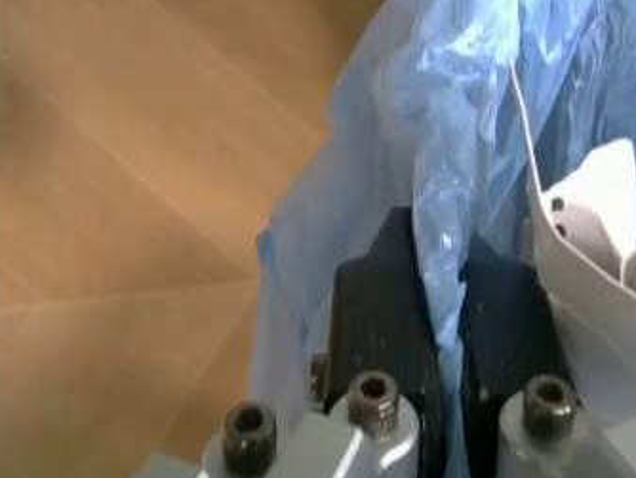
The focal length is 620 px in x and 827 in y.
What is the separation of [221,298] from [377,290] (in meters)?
0.425

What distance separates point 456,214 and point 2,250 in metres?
0.471

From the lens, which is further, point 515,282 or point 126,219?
point 126,219

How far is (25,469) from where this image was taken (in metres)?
0.430

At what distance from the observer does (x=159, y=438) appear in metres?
0.459

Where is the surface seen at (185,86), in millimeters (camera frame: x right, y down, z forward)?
(-127, -111, 615)

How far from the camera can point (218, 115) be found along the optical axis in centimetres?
60.8

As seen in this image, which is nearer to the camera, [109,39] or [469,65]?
[469,65]

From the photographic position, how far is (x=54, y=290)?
0.491 m

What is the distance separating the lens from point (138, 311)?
50.0 cm

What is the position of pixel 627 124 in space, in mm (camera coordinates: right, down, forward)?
(97, -27, 185)

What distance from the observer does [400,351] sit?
3.83 inches

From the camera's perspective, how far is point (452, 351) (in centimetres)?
10.4

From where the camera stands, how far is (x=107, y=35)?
24.34 inches

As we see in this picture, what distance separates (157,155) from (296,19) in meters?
0.215

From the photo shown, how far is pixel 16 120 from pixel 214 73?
0.590 ft

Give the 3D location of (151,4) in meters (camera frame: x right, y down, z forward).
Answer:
(-0.169, -0.180, 0.652)

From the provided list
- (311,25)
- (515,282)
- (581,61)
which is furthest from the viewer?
(311,25)

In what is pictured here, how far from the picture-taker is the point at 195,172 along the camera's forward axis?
1.877ft

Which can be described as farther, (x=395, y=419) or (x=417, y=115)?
(x=417, y=115)

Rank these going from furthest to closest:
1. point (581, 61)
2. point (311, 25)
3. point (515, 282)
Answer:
point (311, 25)
point (581, 61)
point (515, 282)

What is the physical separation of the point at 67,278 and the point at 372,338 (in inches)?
17.56
